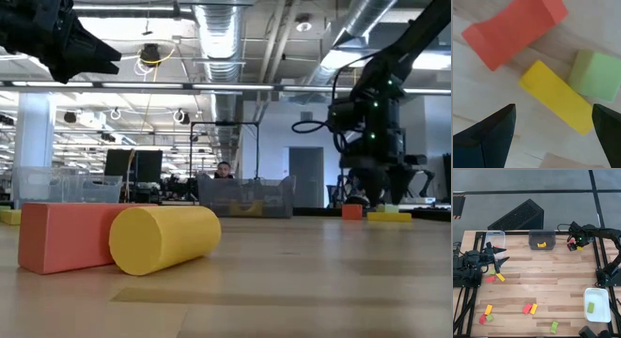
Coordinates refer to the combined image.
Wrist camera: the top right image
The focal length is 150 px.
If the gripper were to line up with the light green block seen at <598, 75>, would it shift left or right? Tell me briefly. The light green block seen at <598, 75>? right.
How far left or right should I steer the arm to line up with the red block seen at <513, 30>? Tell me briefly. Approximately 1.1 inches left.
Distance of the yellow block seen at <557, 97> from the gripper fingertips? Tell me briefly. Distance is 0.4 inches.
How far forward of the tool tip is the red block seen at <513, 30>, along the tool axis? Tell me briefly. About 0.2 inches.
